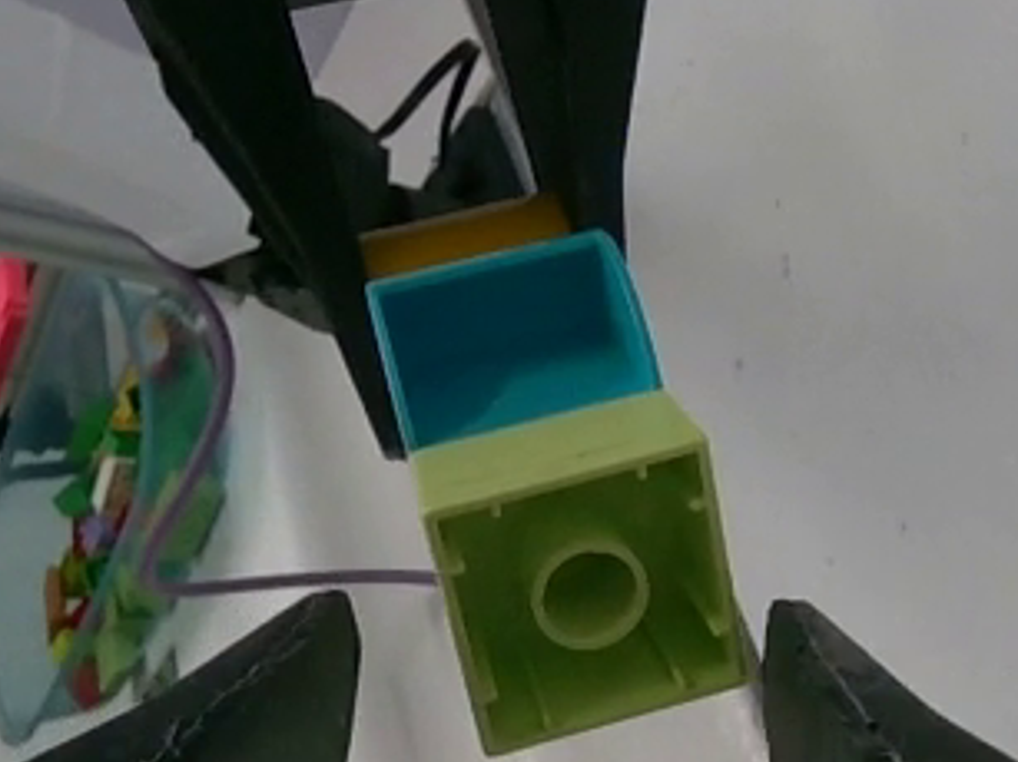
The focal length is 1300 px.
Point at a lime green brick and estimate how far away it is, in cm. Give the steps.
Position in the image: (572, 528)
Edge pixels: (548, 418), (626, 716)
Size in pixels = √((626 − 548)² + (716 − 418)²) = 308 px
True size ≈ 3.6 cm
Distance from the camera = focal length × true size ÷ size in pixels = 1300 × 3.6 ÷ 308 = 15.2 cm
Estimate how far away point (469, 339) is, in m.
0.167
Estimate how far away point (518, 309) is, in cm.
16.7
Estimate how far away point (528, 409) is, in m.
0.156
